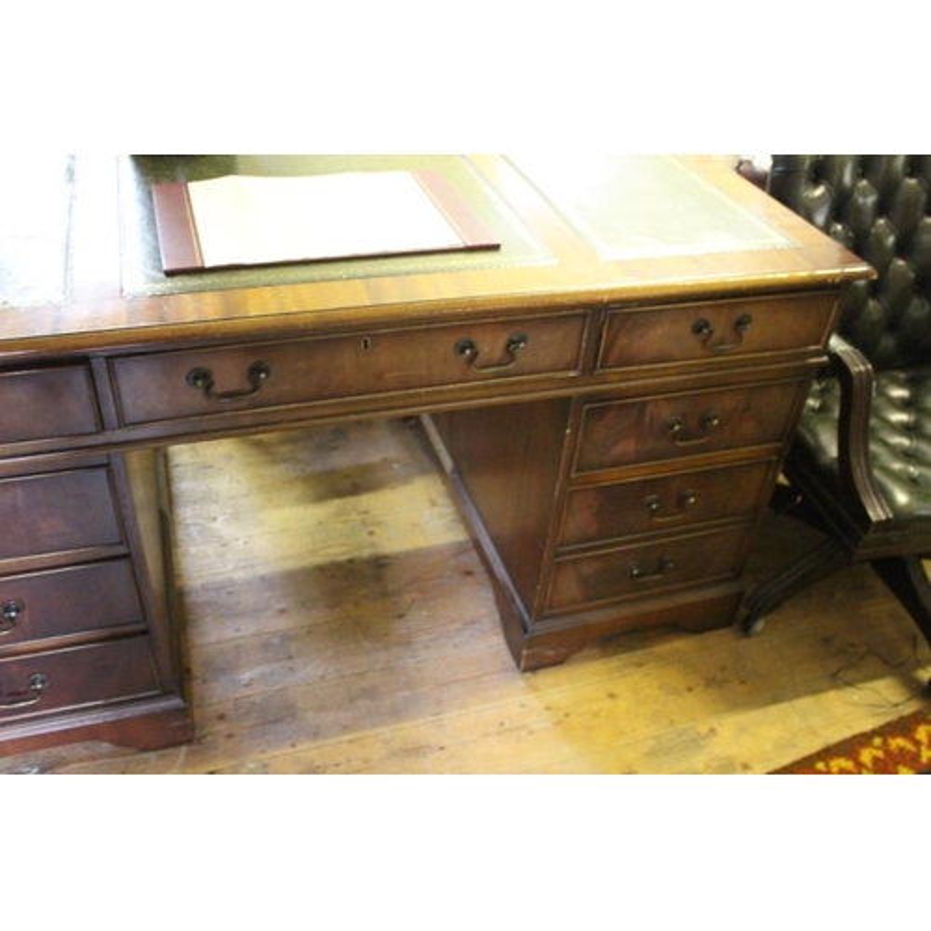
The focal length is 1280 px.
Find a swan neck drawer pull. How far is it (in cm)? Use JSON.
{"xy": [226, 397], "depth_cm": 161.9}
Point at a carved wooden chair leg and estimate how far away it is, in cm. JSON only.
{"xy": [792, 581], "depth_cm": 222.7}
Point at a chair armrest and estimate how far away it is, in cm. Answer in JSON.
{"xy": [855, 427], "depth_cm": 198.3}
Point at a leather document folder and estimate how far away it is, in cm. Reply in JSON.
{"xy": [310, 218], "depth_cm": 173.4}
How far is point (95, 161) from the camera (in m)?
1.836
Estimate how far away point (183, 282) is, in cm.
159.6
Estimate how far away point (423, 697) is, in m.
2.123
